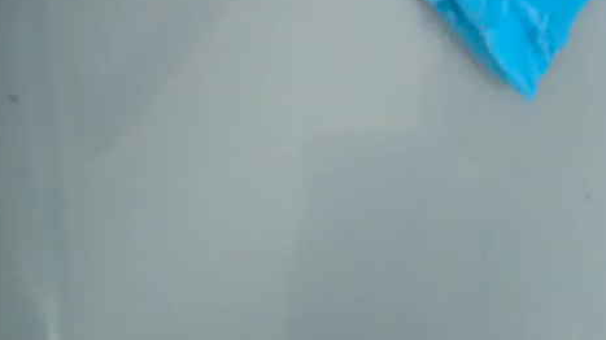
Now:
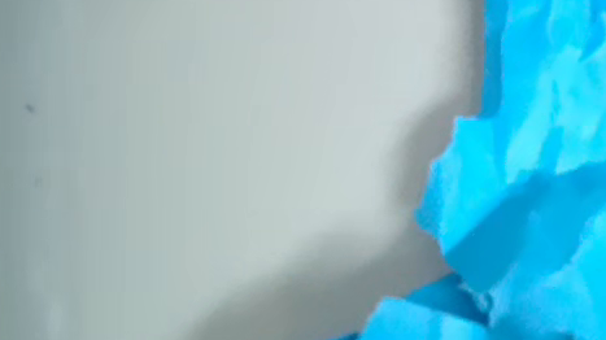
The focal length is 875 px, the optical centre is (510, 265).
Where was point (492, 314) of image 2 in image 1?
moved
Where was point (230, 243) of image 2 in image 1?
moved
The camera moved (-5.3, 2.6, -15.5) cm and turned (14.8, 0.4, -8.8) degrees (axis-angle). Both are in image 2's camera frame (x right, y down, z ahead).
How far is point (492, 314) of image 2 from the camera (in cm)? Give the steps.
Match in image 1: it moved, so can't triangulate
Depth: about 10.3 cm
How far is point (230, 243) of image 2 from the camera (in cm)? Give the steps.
Match in image 1: it moved, so can't triangulate
Depth: about 10.9 cm
